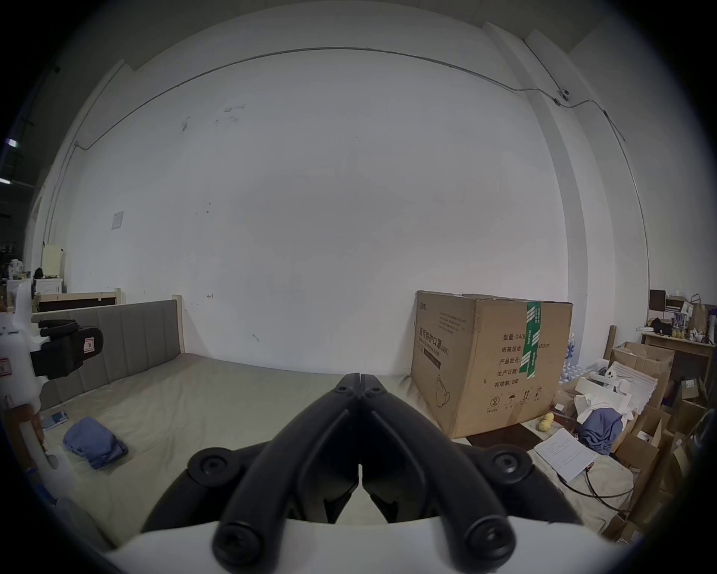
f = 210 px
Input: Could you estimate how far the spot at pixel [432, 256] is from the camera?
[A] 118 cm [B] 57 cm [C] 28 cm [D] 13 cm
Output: [A] 118 cm
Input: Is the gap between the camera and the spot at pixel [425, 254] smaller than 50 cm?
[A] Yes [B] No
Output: [B] No
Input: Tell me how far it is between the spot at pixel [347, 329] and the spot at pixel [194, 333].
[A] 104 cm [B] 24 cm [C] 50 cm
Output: [A] 104 cm
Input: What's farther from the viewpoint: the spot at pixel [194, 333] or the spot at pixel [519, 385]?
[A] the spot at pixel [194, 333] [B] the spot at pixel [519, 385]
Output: [A] the spot at pixel [194, 333]
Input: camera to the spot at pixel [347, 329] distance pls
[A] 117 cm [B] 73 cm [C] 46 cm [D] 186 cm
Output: [A] 117 cm
